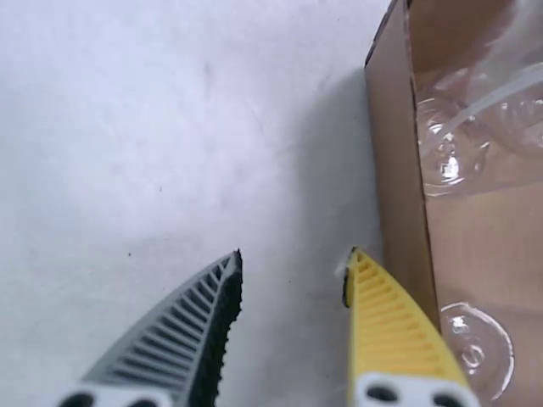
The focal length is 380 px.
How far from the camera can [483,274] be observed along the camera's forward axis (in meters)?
0.153

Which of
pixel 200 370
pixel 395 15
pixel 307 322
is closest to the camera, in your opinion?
pixel 200 370

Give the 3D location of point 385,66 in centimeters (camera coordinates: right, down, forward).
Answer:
(4.2, -4.5, 13.2)

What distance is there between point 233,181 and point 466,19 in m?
0.100

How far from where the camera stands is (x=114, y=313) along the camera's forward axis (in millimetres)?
157

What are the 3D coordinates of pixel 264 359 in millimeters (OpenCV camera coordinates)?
(0, 65, 157)

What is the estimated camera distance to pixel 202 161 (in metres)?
0.160

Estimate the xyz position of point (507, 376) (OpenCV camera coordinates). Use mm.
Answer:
(95, 69, 150)

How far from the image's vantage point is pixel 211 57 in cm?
16.2

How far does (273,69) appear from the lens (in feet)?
0.531

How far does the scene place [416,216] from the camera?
0.113 meters

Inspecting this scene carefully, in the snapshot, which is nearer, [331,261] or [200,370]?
[200,370]

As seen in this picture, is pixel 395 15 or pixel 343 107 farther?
pixel 343 107

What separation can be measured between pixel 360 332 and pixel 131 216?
0.344 ft

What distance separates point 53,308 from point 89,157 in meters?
0.063

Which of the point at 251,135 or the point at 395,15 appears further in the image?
the point at 251,135

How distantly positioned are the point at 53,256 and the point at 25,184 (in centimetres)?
3.2

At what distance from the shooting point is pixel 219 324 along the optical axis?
102 millimetres

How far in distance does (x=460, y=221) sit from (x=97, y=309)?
150 mm

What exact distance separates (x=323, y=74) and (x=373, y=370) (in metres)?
0.120

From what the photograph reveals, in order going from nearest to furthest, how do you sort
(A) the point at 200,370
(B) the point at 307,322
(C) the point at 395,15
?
(A) the point at 200,370
(C) the point at 395,15
(B) the point at 307,322

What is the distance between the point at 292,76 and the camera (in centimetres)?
16.2

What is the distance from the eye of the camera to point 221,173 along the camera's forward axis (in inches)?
6.30
